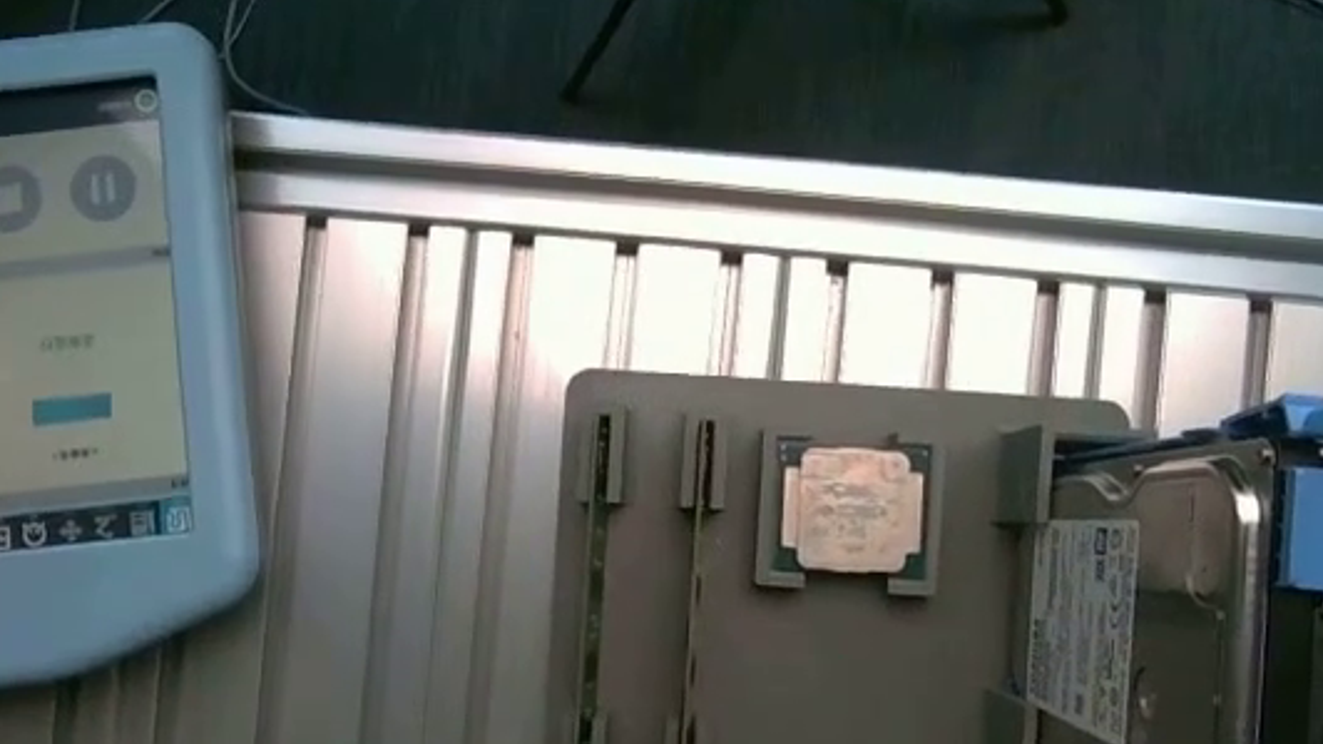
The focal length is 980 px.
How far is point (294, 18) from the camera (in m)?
1.226
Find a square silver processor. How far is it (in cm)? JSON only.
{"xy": [854, 511], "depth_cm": 34.5}
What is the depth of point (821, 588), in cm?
35.8
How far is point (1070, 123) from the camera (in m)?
1.179
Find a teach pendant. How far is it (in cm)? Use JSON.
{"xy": [26, 352], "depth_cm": 34.5}
